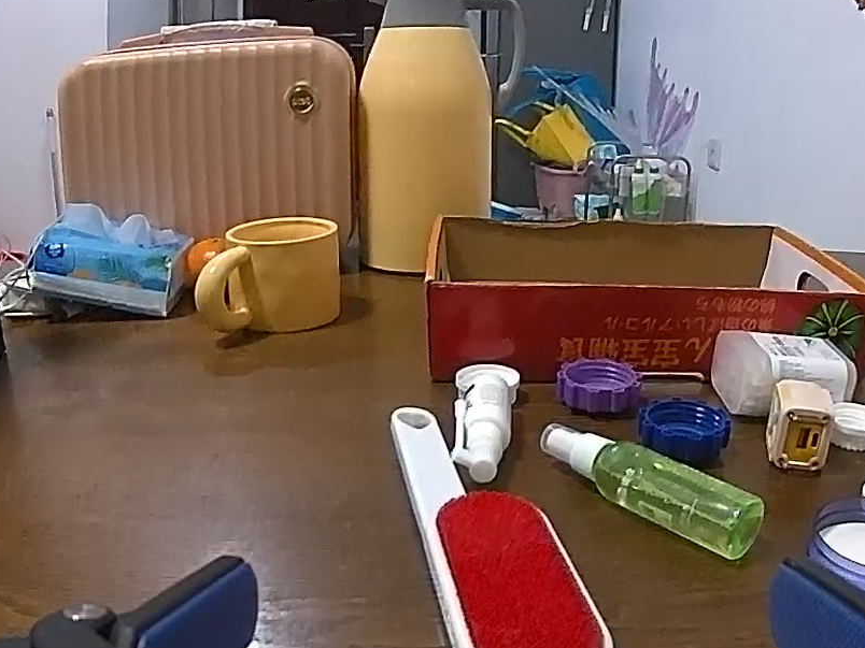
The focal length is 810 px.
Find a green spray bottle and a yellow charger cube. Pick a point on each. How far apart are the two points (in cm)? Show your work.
Green spray bottle: pixel (661, 484), depth ≈ 38.2 cm
Yellow charger cube: pixel (800, 441), depth ≈ 44.2 cm
Gap across the image ≈ 9.5 cm
Depth gap = 44.2 - 38.2 = 6.0 cm
Total distance = √(gap across the image² + depth gap²) = √(9.5² + 6.0²) = 11.2 cm
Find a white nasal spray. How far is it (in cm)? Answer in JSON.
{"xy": [483, 419], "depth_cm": 44.6}
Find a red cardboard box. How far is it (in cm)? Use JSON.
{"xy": [655, 317], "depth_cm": 53.9}
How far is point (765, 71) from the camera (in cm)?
183.7
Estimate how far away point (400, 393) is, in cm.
53.7
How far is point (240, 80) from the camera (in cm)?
70.9
